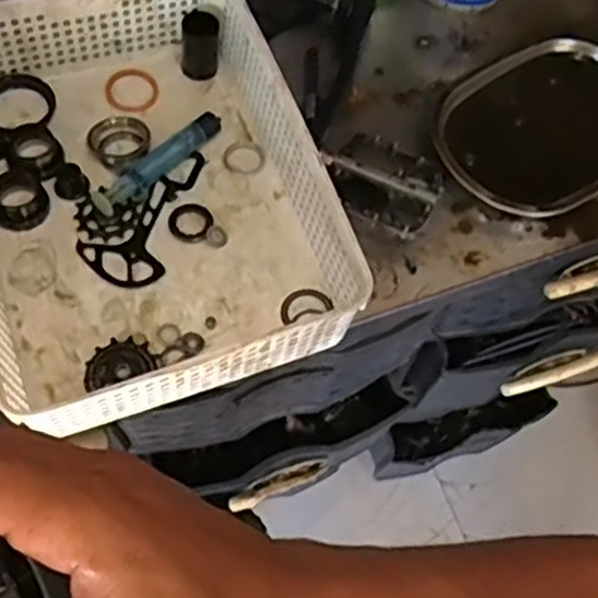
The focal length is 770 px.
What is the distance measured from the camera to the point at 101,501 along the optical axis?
0.235 metres

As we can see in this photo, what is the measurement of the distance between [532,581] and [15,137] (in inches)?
19.05

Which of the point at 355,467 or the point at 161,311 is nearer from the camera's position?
the point at 161,311

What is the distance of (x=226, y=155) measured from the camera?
0.629 meters

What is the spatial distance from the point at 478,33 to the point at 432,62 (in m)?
0.051

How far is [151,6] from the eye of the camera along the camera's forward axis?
618 millimetres

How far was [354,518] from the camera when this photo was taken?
4.383 feet

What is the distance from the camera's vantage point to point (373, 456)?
1390 mm

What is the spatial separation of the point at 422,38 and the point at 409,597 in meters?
0.575

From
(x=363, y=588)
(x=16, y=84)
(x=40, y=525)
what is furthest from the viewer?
(x=16, y=84)

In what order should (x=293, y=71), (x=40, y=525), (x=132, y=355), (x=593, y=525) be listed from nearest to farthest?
(x=40, y=525) < (x=132, y=355) < (x=293, y=71) < (x=593, y=525)

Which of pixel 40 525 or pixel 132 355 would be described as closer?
pixel 40 525

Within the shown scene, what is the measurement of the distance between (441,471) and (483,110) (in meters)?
0.842

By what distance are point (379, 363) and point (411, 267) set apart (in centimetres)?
19.6

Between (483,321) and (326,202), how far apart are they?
366 mm

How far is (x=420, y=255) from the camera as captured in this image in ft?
2.066

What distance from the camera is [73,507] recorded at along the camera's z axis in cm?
23.1

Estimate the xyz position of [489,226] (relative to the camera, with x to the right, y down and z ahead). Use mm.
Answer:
(162, -62, 650)

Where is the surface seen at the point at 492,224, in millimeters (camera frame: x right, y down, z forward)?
(165, -64, 651)

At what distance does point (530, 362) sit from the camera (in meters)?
0.925

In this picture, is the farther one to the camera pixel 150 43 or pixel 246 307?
pixel 150 43

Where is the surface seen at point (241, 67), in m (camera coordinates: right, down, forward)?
(-0.049, -0.194, 0.632)

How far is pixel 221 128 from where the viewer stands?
0.634 m
